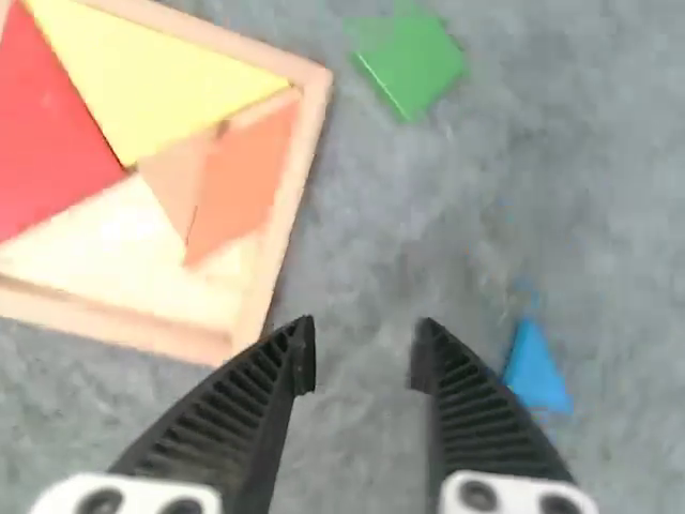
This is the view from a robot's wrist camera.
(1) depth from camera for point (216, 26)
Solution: About 7.5 inches.
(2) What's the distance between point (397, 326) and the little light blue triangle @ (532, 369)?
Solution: About 2.4 inches.
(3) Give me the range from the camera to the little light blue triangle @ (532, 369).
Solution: About 8.3 inches.
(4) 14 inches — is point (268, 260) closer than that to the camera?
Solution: Yes.
